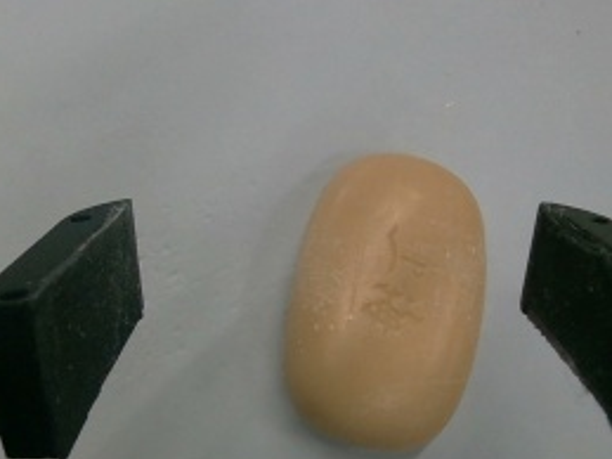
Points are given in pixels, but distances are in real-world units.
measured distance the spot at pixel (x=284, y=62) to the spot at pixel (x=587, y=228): 13.8 cm
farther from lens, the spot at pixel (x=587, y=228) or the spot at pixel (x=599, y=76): the spot at pixel (x=599, y=76)
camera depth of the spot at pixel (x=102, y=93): 18.7 cm
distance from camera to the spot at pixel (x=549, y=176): 19.5 cm
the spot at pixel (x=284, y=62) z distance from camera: 19.9 cm
